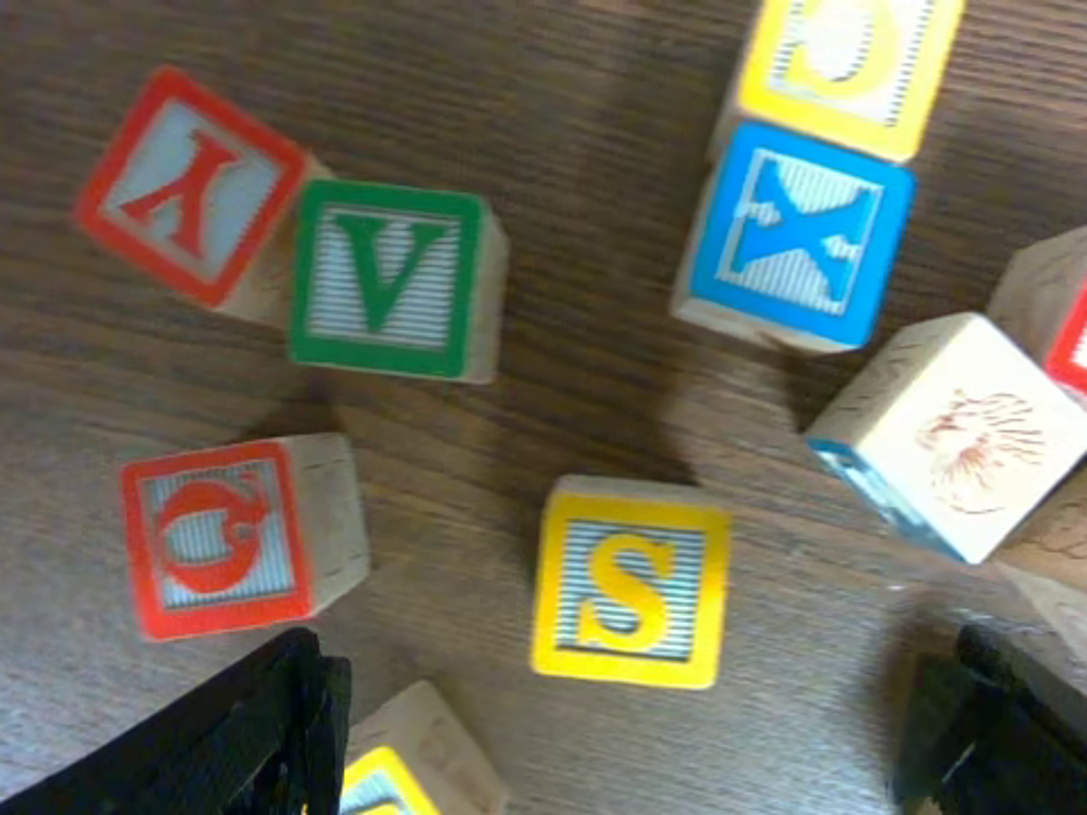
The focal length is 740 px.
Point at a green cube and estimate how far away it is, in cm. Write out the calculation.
Position in the image: (399, 245)
Opposite edges: (389, 371), (408, 188)
Span in pixels = sqrt((408 - 389)**2 + (371 - 188)**2) = 184 px
Actual span ~ 3.0 cm
Distance = focal length * actual span / span in pixels = 740 * 3.0 / 184 = 12.1 cm
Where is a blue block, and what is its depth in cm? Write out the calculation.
Position in the image: (802, 227)
Opposite edges: (710, 205), (892, 262)
Span in pixels = sqrt((892 - 710)**2 + (262 - 205)**2) = 191 px
Actual span ~ 3.1 cm
Distance = focal length * actual span / span in pixels = 740 * 3.1 / 191 = 12.0 cm
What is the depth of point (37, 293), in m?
0.152
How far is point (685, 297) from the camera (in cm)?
12.6
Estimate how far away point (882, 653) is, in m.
0.151
